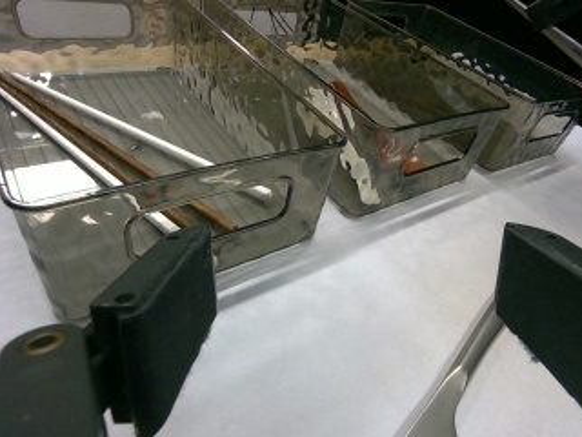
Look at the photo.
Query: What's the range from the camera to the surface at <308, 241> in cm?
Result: ~26.2cm
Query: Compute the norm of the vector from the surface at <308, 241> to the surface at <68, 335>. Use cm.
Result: ~20.2cm
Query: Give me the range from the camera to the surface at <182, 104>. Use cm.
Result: ~35.6cm
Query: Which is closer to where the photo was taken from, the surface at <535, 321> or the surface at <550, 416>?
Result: The surface at <535, 321>
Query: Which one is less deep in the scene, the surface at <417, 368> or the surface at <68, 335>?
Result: The surface at <68, 335>
